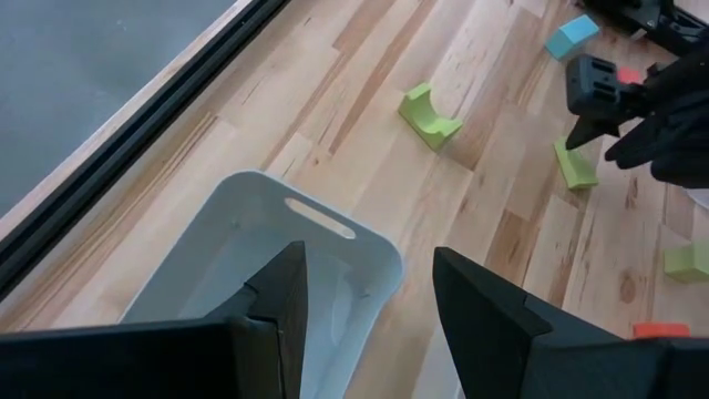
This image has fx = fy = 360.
the cyan block at pixel (577, 32)_width: 4 cm.
length (the cyan block at pixel (577, 32)): 7 cm.
the lime green block at pixel (437, 128) range from camera: 37 cm.
